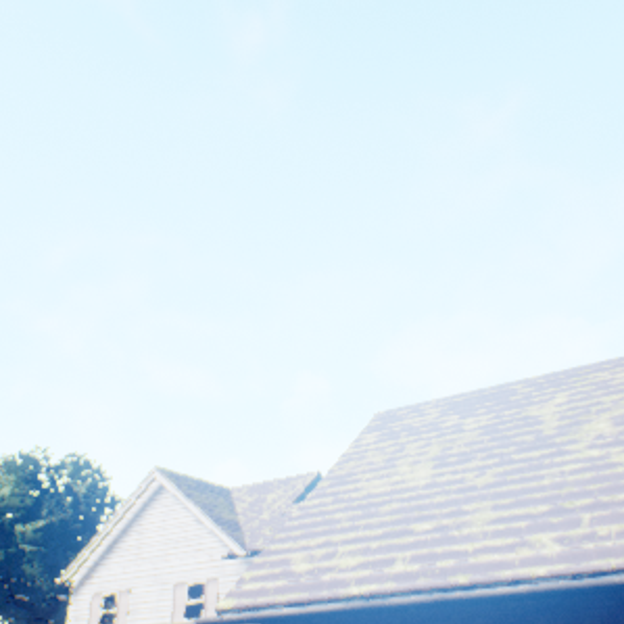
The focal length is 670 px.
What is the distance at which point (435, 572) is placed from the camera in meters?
7.89

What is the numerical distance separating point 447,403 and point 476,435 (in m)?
2.36

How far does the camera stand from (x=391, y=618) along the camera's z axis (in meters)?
8.02

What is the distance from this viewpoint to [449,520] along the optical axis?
9021 millimetres

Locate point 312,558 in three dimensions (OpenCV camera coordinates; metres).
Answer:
(0.04, 3.61, 9.51)

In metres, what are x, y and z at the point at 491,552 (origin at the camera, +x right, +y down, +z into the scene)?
(2.21, 2.96, 7.85)

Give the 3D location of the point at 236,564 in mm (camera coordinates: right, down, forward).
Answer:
(-3002, 10606, 27487)

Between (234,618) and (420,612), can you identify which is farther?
(234,618)

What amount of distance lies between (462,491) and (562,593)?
303 cm

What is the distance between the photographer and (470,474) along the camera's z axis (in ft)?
33.4

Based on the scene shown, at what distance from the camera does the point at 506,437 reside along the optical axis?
11106 millimetres

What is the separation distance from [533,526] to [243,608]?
4.04 metres

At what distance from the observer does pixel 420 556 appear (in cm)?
840

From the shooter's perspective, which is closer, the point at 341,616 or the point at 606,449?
the point at 341,616

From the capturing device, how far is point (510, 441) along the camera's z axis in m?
10.9

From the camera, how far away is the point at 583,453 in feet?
30.9

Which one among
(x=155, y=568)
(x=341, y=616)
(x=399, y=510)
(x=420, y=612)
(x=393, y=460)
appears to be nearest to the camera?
(x=420, y=612)

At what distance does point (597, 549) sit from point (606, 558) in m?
0.20

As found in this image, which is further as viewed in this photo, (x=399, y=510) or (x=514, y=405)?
(x=514, y=405)

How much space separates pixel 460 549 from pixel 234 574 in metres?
21.3

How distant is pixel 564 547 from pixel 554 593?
0.72 meters

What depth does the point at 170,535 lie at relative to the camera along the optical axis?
30.1 meters

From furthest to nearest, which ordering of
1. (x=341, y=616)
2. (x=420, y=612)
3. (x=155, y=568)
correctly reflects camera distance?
(x=155, y=568) > (x=341, y=616) > (x=420, y=612)
